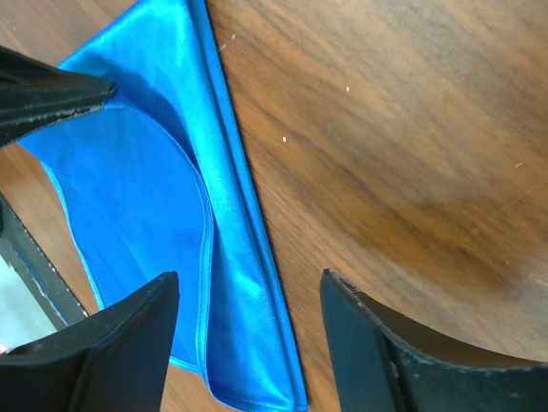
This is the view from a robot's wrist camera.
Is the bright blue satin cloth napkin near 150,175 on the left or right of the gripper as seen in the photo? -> left
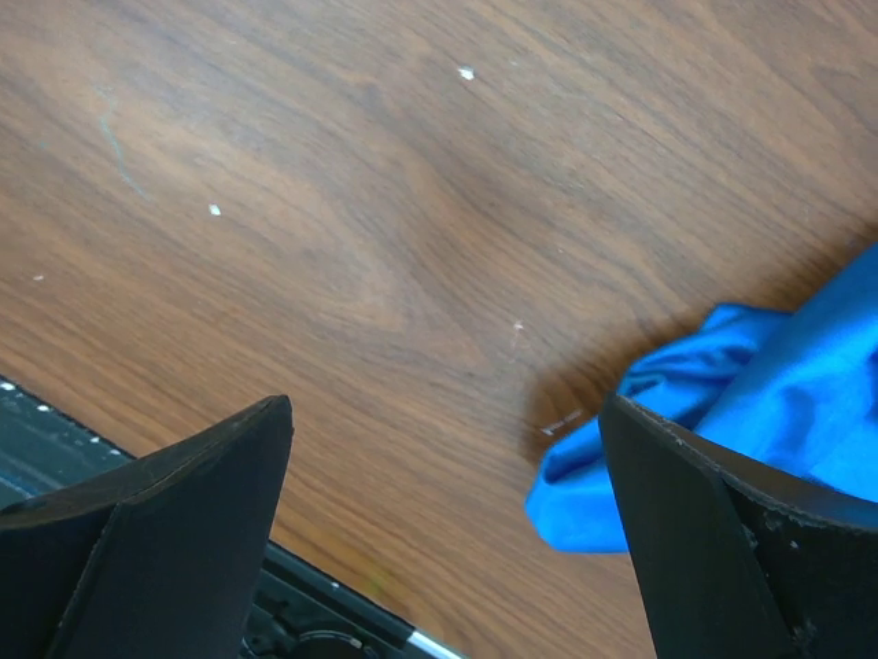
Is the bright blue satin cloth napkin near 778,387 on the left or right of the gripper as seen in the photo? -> right
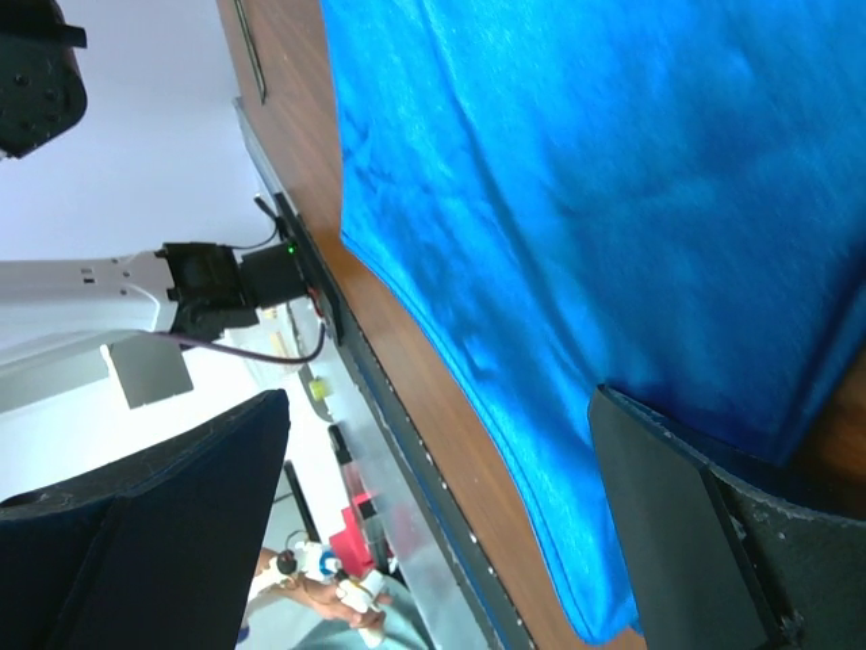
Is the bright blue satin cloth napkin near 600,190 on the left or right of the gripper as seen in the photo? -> right
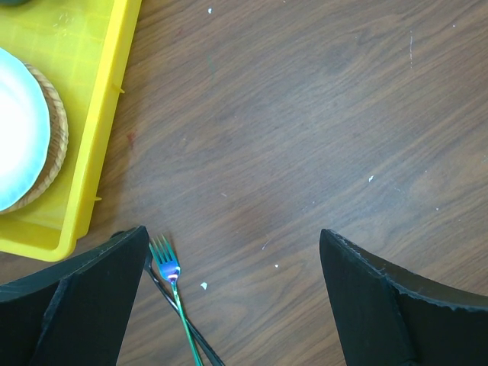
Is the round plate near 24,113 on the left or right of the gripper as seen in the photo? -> left
